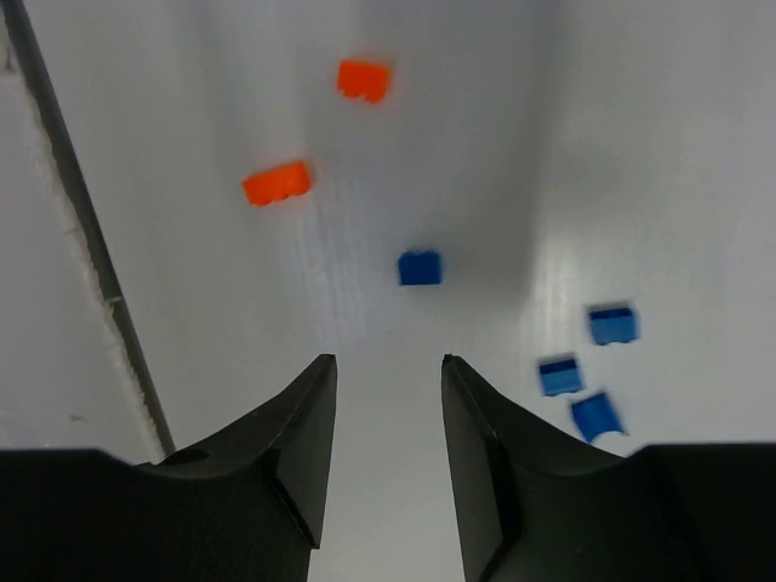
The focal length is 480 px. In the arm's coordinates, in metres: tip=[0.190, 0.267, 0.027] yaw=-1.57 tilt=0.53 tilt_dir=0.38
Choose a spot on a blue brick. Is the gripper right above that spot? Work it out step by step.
Blue brick: at (418, 267)
Going straight down, the gripper lands at: (414, 309)
Offset right in the image: about 0.003 m
Offset up in the image: about 0.020 m
Image right, in the arm's axes = (cos(yaw), sin(yaw)) = (cos(-1.57), sin(-1.57)) = (0.001, -1.000)
Image up, in the arm's axes = (-sin(yaw), cos(yaw)) = (1.000, 0.001)
Move = offset right * image right + offset up * image up = 0.003 * (0.001, -1.000) + 0.020 * (1.000, 0.001) = (0.020, -0.003) m
New position = tip + move = (0.190, 0.267) + (0.020, -0.003) = (0.210, 0.264) m
Distance to move = sqrt(0.020^2 + (-0.003)^2) = 0.02022 m
Lined up (within 0.02 m)? 0.02022 >= 0.02, so no
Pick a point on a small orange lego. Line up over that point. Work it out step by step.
Small orange lego: at (270, 187)
Going straight down, the gripper lands at: (414, 309)
Offset right in the image: about -0.054 m
Offset up in the image: about 0.048 m
Image right, in the arm's axes = (cos(yaw), sin(yaw)) = (cos(-1.57), sin(-1.57)) = (0.001, -1.000)
Image up, in the arm's axes = (-sin(yaw), cos(yaw)) = (1.000, 0.001)
Move = offset right * image right + offset up * image up = -0.054 * (0.001, -1.000) + 0.048 * (1.000, 0.001) = (0.048, 0.054) m
New position = tip + move = (0.190, 0.267) + (0.048, 0.054) = (0.238, 0.321) m
Distance to move = sqrt(0.048^2 + 0.054^2) = 0.072 m
Lined up before the move (within 0.02 m)? 0.072 >= 0.02, so no
